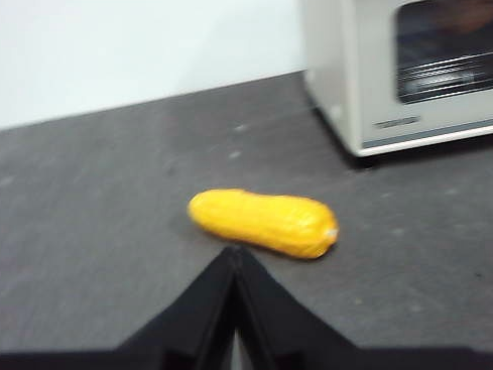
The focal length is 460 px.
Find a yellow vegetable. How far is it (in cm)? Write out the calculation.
Pixel: (263, 223)
Opposite edges: (256, 245), (270, 195)
Apparent size = sqrt((270 - 256)**2 + (245 - 195)**2) = 52 px
Physical size ~ 4.2 cm
Depth = focal length * physical size / apparent size = 460 * 4.2 / 52 = 37.2 cm
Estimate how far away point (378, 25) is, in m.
0.37
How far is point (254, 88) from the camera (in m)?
0.73
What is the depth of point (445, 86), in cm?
40.3
